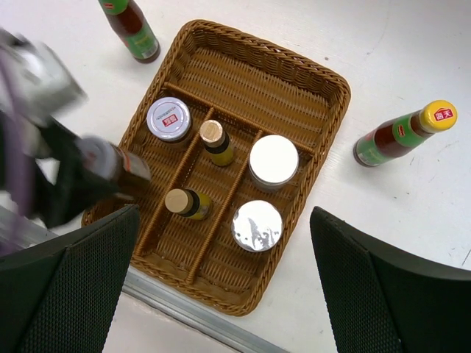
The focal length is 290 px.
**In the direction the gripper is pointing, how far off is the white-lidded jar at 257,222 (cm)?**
9

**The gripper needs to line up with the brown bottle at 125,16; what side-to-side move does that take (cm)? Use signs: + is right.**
-15

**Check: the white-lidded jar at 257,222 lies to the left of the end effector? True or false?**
false

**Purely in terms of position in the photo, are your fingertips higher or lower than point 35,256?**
higher

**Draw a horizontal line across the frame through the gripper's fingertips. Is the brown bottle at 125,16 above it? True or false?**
true

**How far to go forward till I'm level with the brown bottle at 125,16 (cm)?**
36

